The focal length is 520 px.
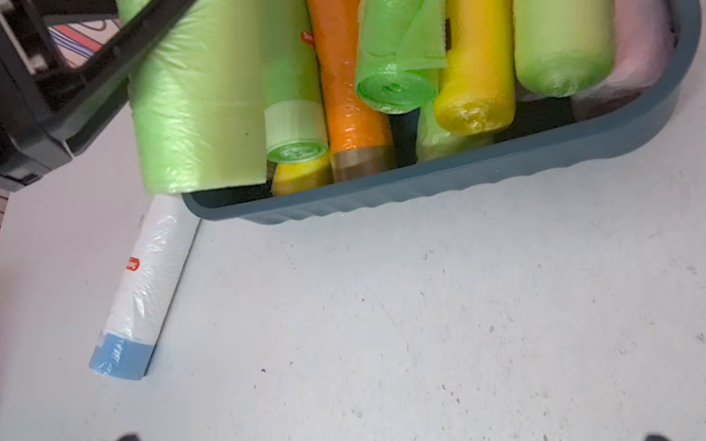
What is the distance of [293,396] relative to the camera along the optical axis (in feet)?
1.263

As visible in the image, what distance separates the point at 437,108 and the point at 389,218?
0.369ft

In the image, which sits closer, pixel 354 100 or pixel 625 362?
pixel 625 362

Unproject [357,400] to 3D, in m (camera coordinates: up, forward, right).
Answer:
(-0.108, 0.354, 0.004)

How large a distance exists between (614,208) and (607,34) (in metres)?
0.095

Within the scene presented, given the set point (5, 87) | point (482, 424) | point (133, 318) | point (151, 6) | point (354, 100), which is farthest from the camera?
point (133, 318)

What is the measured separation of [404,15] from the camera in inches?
10.31

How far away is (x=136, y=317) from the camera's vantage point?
0.457 m

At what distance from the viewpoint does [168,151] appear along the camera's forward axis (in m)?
0.217

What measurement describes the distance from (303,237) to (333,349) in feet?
0.291

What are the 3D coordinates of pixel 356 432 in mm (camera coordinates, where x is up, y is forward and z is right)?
(-124, 348, 4)

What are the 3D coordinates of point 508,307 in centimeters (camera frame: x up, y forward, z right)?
(-4.7, 31.1, 9.3)

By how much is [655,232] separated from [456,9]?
0.518ft

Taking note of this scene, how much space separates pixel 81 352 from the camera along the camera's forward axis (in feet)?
1.798

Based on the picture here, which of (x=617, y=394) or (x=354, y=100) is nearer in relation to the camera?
(x=617, y=394)

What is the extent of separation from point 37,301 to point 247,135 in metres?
0.519

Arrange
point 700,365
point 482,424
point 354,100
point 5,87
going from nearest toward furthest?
point 5,87 → point 700,365 → point 482,424 → point 354,100

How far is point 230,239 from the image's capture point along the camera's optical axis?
1.545ft

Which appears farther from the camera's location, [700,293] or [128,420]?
[128,420]

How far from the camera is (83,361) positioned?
1.774ft

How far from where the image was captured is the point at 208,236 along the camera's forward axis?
1.604ft

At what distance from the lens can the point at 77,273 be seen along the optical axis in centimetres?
59.5

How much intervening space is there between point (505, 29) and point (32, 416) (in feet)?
1.850
